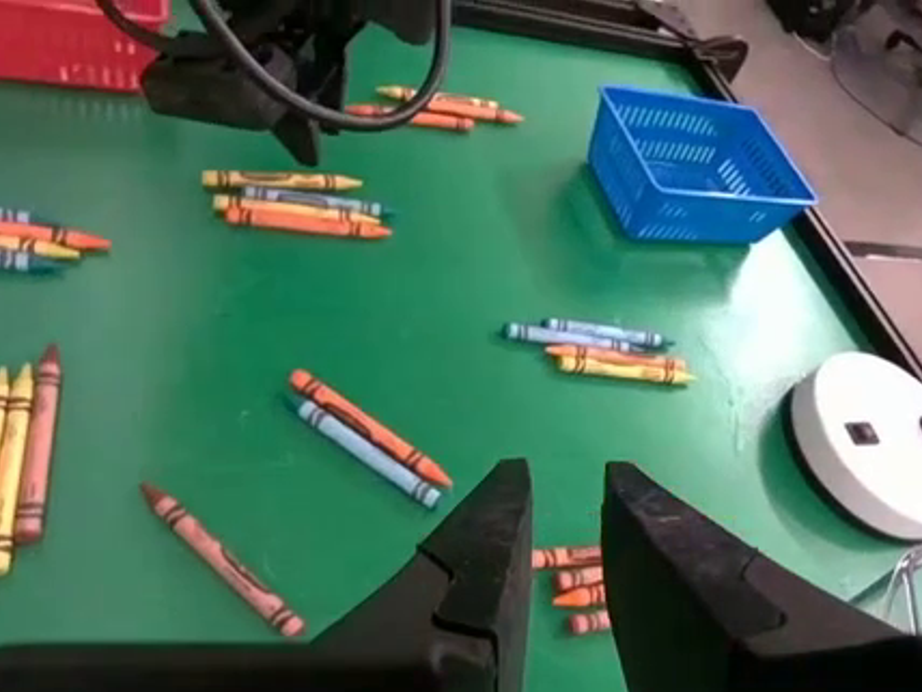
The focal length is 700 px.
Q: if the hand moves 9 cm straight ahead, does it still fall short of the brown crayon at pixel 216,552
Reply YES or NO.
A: YES.
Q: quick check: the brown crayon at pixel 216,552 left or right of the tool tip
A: Left.
